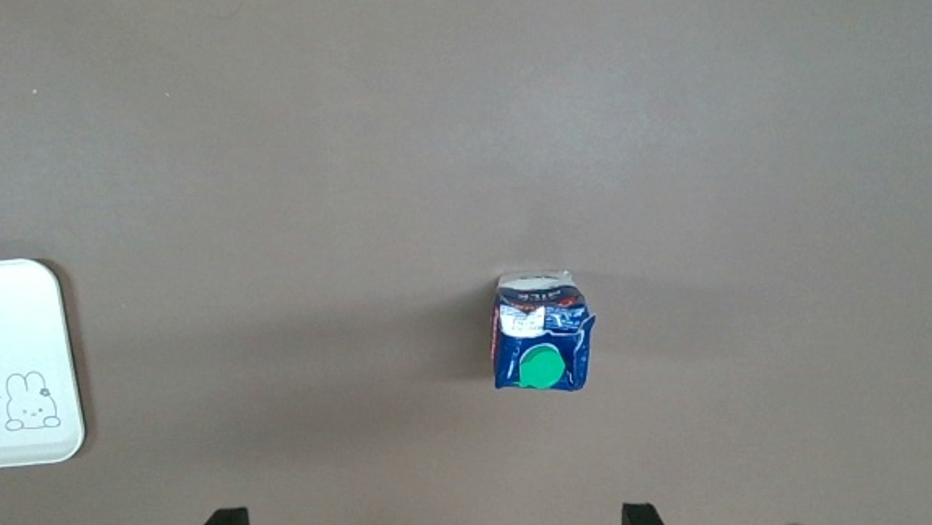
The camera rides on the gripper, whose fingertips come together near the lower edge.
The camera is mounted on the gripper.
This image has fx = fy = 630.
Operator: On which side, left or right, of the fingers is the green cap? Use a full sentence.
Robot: To bring the tool in line with the green cap, nudge it right.
